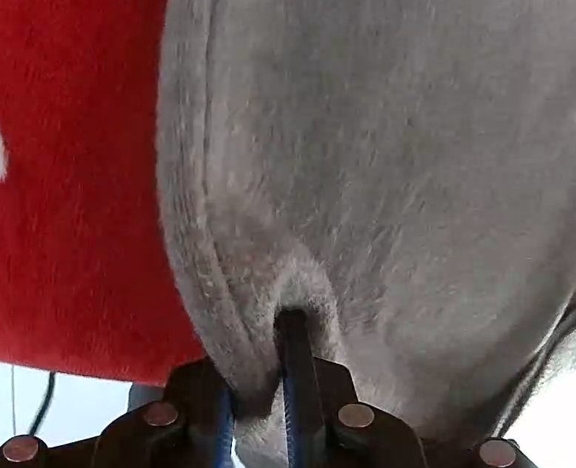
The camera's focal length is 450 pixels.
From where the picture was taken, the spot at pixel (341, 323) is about 13.9 cm away.
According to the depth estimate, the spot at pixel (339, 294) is 13.4 cm from the camera.
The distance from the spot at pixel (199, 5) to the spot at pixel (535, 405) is 25.7 cm.
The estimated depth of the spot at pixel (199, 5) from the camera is 9.2 cm.
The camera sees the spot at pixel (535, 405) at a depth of 22.2 cm.
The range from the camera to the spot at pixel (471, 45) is 12.1 cm.
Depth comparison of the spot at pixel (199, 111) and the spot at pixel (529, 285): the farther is the spot at pixel (529, 285).
